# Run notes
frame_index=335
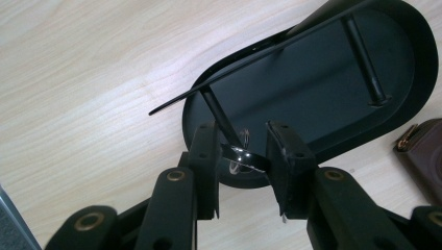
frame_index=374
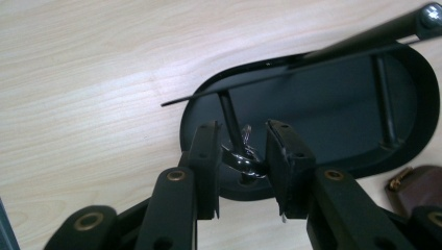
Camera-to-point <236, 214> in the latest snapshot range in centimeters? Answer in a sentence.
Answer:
The scene depth at point <236, 214> in the latest snapshot is 28.7 centimeters.
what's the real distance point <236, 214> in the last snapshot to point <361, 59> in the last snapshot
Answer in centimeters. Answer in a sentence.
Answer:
Measured point to point, point <236, 214> in the last snapshot and point <361, 59> in the last snapshot are 24.6 centimeters apart.
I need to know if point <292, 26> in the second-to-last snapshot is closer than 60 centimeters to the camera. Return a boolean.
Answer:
true
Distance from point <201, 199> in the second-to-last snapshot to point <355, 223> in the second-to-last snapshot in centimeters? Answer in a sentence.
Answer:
As the crow flies, point <355, 223> in the second-to-last snapshot to point <201, 199> in the second-to-last snapshot is 4.6 centimeters.
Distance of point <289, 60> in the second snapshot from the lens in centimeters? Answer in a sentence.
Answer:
As far as I can tell, point <289, 60> in the second snapshot is 27.0 centimeters from the camera.
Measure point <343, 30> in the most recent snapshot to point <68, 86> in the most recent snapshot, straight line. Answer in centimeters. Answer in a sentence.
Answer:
Point <343, 30> in the most recent snapshot and point <68, 86> in the most recent snapshot sit about 33.6 centimeters from each other.
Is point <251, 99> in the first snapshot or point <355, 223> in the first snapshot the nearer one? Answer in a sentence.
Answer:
Checking point <251, 99> in the first snapshot against point <355, 223> in the first snapshot, the one with less depth is point <355, 223> in the first snapshot.
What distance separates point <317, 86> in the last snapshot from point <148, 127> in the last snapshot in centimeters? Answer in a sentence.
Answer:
The distance separating point <317, 86> in the last snapshot and point <148, 127> in the last snapshot is roughly 21.1 centimeters.
